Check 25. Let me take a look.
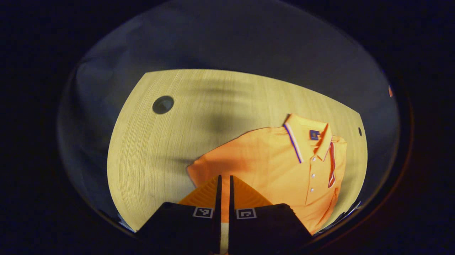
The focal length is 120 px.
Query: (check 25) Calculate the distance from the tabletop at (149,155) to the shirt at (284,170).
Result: 251 millimetres
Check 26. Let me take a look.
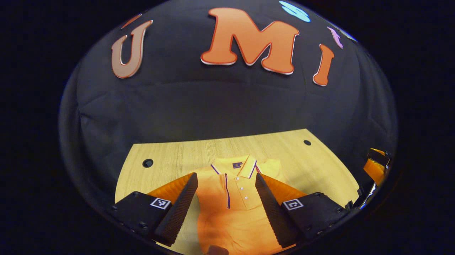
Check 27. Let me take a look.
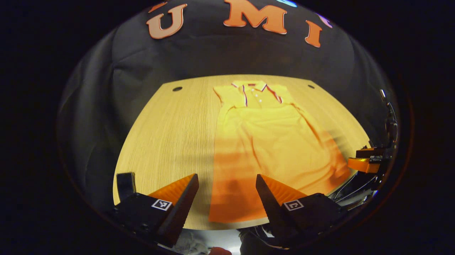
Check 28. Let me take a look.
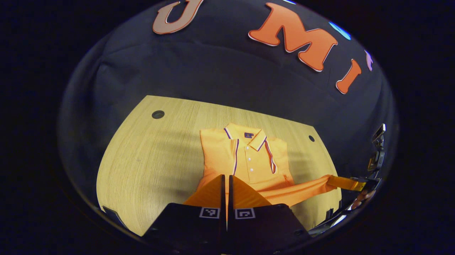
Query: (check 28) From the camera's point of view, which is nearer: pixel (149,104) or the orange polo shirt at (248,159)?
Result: the orange polo shirt at (248,159)
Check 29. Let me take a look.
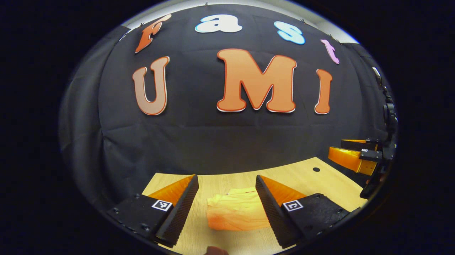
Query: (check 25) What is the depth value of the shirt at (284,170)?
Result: 177 millimetres
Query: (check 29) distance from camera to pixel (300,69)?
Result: 418 millimetres
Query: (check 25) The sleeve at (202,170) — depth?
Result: 172 millimetres
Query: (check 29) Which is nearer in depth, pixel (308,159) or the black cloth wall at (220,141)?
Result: the black cloth wall at (220,141)
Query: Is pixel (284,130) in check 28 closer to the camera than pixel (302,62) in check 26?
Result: no
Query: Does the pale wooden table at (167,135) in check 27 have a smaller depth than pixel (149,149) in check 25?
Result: no
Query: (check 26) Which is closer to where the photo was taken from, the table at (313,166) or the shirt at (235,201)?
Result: the shirt
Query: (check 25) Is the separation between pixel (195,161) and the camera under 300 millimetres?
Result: yes
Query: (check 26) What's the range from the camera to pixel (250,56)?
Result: 330 millimetres
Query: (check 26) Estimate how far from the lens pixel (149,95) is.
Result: 395 millimetres
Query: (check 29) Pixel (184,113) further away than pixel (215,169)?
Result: no
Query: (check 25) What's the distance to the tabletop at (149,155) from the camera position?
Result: 172 millimetres
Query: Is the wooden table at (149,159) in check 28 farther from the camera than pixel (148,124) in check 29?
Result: no
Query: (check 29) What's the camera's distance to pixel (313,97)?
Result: 456 millimetres
